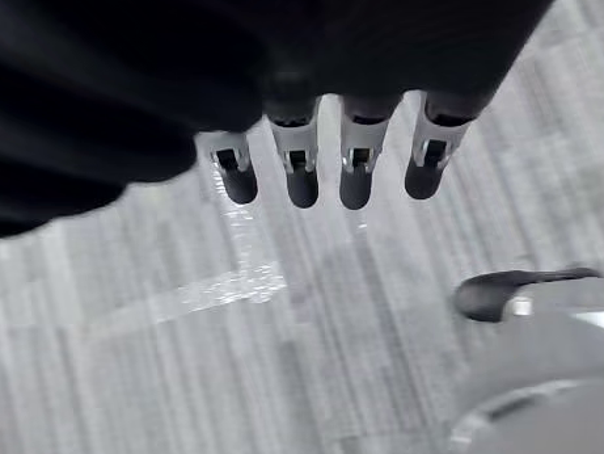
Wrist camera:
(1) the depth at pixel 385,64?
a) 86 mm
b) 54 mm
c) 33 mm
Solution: a
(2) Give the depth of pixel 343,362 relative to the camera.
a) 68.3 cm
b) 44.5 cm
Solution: a
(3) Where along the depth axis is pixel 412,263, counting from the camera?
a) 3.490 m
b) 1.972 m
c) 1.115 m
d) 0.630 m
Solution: d
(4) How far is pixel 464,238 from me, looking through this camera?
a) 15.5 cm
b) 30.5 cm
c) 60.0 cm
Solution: c
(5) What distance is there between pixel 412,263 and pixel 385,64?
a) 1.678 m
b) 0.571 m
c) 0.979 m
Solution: b
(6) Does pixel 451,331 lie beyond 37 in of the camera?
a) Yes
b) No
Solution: b
